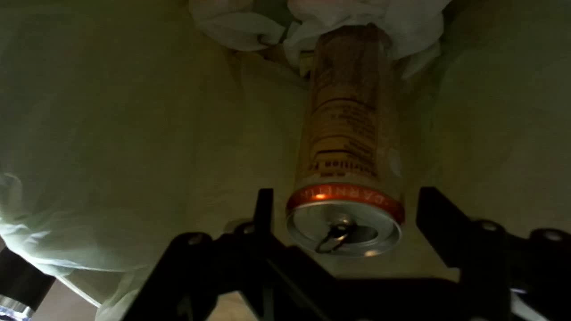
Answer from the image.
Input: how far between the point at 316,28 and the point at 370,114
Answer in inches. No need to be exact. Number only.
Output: 3
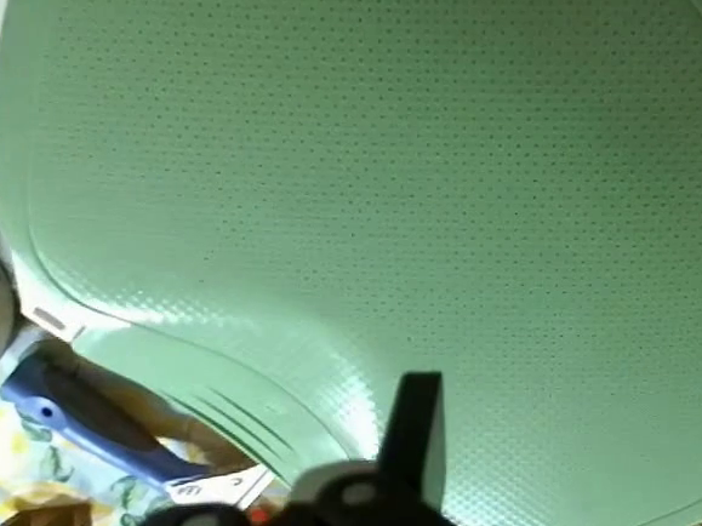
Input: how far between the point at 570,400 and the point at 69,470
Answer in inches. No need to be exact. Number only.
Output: 18
